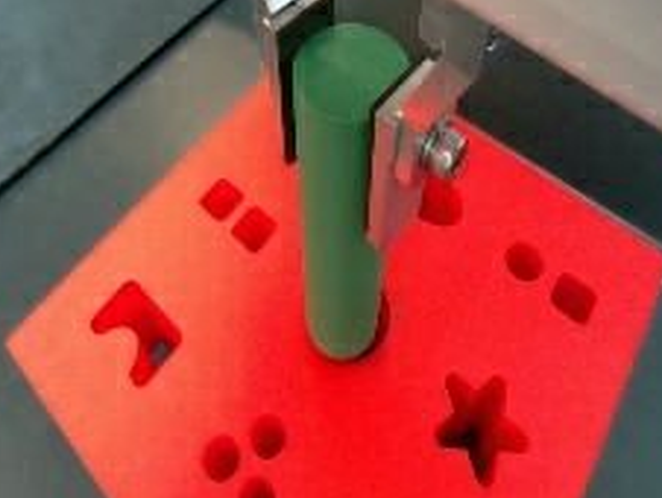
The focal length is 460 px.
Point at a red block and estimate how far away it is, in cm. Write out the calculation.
Location: (259, 473)
Opposite edges: (66, 281), (586, 479)
Span in the image = sqrt((586 - 66)**2 + (479 - 281)**2) = 556 px
True span ~ 24.1 cm
Depth = focal length * true span / span in the image = 460 * 24.1 / 556 = 19.9 cm
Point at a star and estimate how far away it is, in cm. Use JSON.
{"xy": [478, 426], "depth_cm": 21.5}
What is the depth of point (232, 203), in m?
0.256
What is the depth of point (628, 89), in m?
0.065
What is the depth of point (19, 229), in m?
0.301
